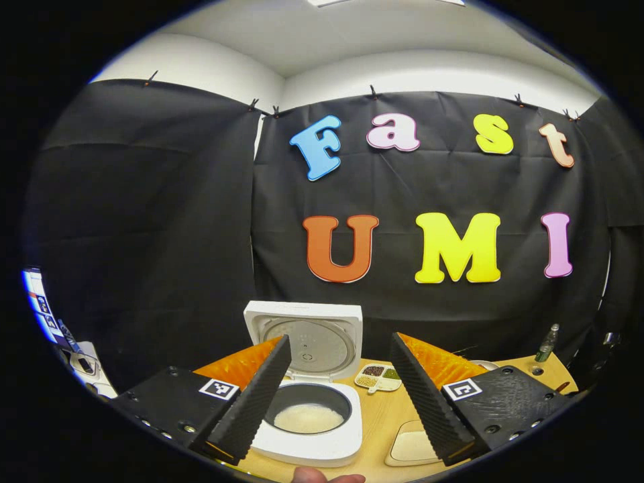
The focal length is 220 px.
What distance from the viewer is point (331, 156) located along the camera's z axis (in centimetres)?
84.5

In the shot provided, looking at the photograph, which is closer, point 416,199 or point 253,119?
point 416,199

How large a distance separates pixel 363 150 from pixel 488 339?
101.4 centimetres

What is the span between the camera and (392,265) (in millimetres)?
751

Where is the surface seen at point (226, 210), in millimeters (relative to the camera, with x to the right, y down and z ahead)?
(-409, -149, 839)

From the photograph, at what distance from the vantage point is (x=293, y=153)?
0.911m

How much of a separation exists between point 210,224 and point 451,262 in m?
0.932

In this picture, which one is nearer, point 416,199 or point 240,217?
point 416,199

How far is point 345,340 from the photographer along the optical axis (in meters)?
0.351

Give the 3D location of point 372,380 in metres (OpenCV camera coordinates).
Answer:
(0.142, 0.497, 0.525)

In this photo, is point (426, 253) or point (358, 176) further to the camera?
point (358, 176)

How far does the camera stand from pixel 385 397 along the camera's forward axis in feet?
1.426

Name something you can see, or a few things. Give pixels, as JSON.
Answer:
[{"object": "open rice cooker", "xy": [312, 443]}]

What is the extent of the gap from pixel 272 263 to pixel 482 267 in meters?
0.851

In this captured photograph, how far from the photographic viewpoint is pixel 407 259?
730 millimetres

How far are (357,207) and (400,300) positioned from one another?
437mm

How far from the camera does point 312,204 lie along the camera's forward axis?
875mm

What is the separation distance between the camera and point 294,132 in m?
0.904
